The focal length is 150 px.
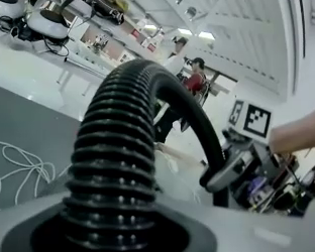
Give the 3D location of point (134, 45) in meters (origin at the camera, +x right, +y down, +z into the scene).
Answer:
(-0.136, -0.577, 1.013)

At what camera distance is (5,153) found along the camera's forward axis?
413 mm

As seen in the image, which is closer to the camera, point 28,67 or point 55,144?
point 55,144

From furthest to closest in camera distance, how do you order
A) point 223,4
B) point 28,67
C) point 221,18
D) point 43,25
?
point 221,18 → point 223,4 → point 28,67 → point 43,25

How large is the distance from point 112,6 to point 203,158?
3.55 metres

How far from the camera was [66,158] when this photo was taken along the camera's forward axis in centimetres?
69.1

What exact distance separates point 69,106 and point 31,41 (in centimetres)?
80.2

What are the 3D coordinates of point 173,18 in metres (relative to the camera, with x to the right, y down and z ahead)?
(0.203, -0.935, 1.217)

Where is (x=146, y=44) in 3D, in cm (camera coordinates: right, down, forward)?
(-5.8, -68.8, 121.4)

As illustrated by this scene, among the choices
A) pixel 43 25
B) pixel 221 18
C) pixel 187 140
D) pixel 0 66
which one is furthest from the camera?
pixel 187 140

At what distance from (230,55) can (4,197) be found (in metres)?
5.20

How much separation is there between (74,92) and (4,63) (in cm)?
94.0

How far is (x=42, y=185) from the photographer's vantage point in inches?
18.58

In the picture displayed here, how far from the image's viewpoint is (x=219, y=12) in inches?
108.97

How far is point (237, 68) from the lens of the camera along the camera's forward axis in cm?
441.2

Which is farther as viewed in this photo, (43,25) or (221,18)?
(221,18)

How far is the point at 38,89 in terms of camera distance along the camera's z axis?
111.0 centimetres

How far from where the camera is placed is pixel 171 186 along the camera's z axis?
140.8cm

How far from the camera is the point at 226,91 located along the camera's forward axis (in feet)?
15.21

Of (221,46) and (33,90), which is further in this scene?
(221,46)

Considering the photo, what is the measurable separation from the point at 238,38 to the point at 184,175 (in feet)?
10.72

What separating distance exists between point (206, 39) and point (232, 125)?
3.92 metres

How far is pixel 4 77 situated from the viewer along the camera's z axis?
81.5cm
